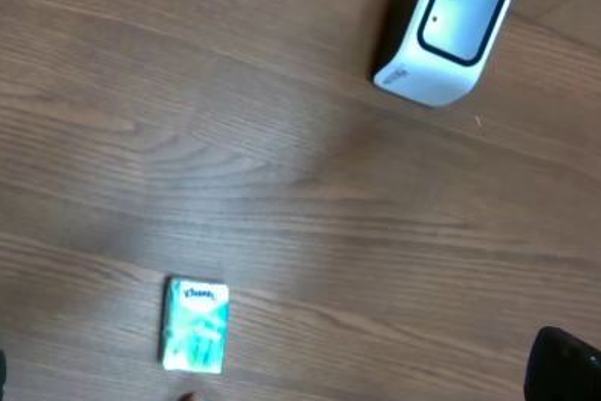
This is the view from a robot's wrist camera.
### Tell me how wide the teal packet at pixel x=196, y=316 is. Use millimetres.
53 mm.

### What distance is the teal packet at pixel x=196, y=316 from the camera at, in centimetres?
41.8 cm.

